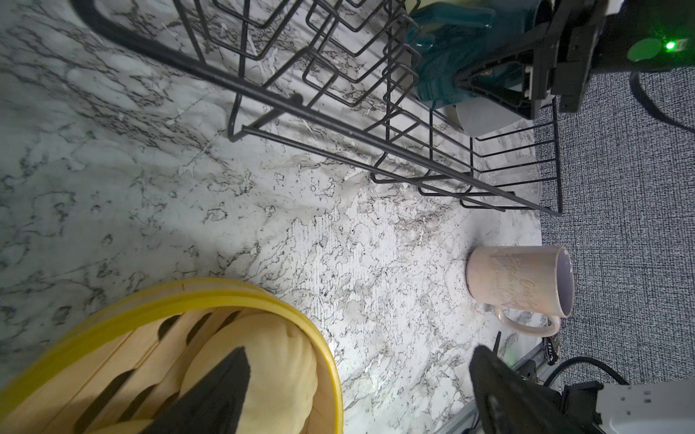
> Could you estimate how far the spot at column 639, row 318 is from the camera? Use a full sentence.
The image puts the spot at column 639, row 318 at a depth of 54.3 cm.
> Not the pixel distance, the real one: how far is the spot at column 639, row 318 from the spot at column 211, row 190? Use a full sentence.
distance from the spot at column 639, row 318 to the spot at column 211, row 190 is roughly 85.6 cm
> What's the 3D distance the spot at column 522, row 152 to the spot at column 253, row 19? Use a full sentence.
Measured in 3D, the distance from the spot at column 522, row 152 to the spot at column 253, row 19 is 61.4 cm.
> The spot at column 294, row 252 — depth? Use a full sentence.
The spot at column 294, row 252 lies at roughly 21.3 cm from the camera.
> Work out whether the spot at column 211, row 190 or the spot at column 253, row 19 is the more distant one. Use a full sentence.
Checking the spot at column 211, row 190 against the spot at column 253, row 19, the farther from the camera turns out to be the spot at column 253, row 19.
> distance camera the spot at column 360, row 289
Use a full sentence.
The z-distance from the camera to the spot at column 360, row 289 is 25.6 cm.
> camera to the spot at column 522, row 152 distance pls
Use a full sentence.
The image puts the spot at column 522, row 152 at a depth of 58.3 cm.
